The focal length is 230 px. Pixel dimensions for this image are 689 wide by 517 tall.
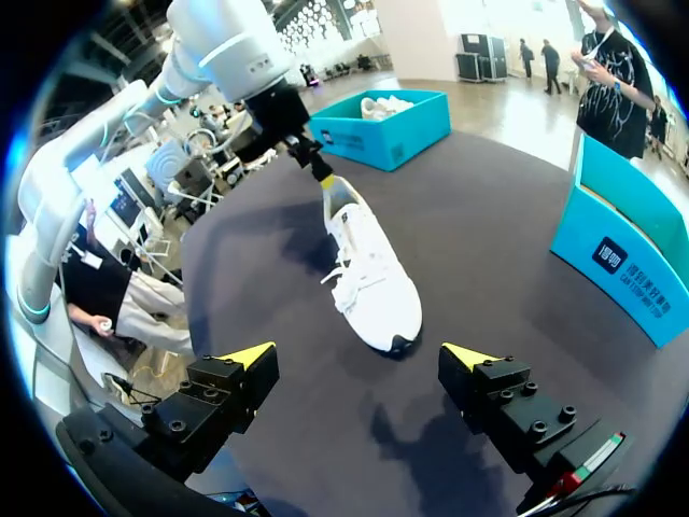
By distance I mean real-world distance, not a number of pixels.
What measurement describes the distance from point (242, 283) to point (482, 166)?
0.634 m

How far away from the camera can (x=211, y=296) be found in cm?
46.7

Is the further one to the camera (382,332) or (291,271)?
(291,271)

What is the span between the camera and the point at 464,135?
1.875 ft

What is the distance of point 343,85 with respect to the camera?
486.9 centimetres

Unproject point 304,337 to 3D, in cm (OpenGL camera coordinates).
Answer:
(-8.9, -11.7, -34.3)

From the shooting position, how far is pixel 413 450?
8.06 inches

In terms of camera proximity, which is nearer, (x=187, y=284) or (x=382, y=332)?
(x=382, y=332)

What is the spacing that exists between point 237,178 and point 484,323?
371.2 centimetres

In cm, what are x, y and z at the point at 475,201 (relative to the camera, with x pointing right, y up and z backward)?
(23.5, 12.8, -40.6)

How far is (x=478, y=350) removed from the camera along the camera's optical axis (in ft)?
0.844

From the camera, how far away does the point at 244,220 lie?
24.28 inches

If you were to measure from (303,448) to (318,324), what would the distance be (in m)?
0.201

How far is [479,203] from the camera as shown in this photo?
0.400m

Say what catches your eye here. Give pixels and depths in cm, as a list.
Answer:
- shoe (371, 270): 28.4 cm
- box (390, 131): 45.9 cm

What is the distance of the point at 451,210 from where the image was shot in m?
0.408

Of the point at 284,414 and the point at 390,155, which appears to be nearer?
the point at 284,414

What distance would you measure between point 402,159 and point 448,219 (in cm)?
23.6
